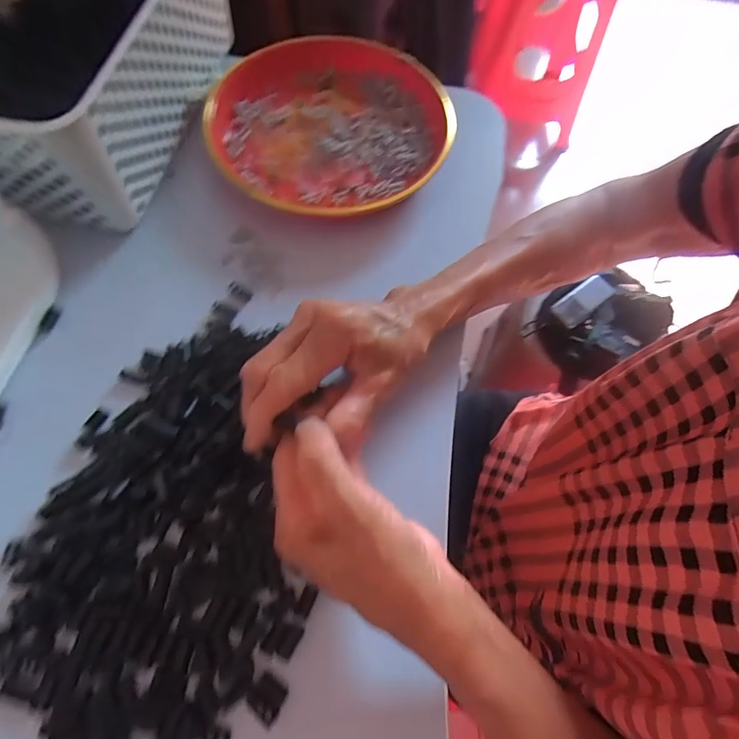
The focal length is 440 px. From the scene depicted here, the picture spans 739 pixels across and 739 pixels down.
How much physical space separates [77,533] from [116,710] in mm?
99

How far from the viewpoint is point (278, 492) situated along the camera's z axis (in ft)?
0.754

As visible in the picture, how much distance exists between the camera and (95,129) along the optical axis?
0.296 metres

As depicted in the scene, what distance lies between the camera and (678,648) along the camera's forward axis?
0.183 metres

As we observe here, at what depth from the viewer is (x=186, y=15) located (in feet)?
1.264

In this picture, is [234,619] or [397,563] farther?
[234,619]

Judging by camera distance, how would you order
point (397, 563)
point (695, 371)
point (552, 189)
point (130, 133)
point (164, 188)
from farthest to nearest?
point (552, 189) → point (164, 188) → point (130, 133) → point (695, 371) → point (397, 563)

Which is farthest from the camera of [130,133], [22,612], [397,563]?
[130,133]

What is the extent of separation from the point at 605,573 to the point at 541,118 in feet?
4.760

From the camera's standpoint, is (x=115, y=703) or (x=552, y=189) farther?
(x=552, y=189)

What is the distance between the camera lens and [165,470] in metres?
0.285

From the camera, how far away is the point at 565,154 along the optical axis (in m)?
1.431

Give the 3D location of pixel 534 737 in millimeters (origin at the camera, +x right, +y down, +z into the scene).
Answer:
(73, 162, 194)

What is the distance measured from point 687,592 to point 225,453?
25.7 cm

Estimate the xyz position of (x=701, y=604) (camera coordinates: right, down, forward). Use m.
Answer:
(0.133, 0.094, 0.175)

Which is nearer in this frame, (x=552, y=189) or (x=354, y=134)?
(x=354, y=134)

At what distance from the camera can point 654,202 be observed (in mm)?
322

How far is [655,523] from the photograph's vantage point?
20.6 cm

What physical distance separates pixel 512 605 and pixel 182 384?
0.989 feet

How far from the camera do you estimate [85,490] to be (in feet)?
0.917

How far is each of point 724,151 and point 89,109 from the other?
38.9 centimetres

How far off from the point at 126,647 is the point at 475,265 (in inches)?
12.77

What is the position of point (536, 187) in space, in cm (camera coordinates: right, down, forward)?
(54.8, -59.9, 144.6)
